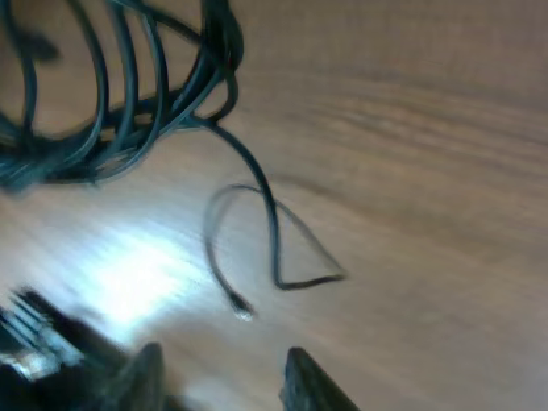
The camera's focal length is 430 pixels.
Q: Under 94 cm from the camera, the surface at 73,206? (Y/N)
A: Y.
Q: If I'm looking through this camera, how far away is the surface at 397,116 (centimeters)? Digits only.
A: 33
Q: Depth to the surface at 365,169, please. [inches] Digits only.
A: 13
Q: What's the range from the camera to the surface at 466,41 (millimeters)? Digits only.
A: 303
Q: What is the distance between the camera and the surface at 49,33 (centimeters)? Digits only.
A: 55
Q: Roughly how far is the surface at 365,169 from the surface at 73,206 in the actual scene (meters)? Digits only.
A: 0.38
